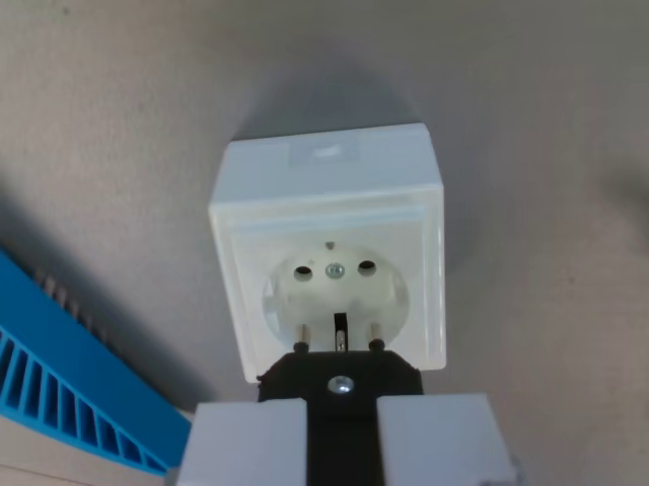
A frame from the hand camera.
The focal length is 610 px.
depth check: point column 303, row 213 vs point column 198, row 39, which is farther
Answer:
point column 198, row 39
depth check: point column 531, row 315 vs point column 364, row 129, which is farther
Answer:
point column 531, row 315
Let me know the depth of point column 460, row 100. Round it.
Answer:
approx. 19cm
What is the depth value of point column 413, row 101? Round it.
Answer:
approx. 19cm
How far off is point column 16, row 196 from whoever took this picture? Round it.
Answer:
approx. 21cm
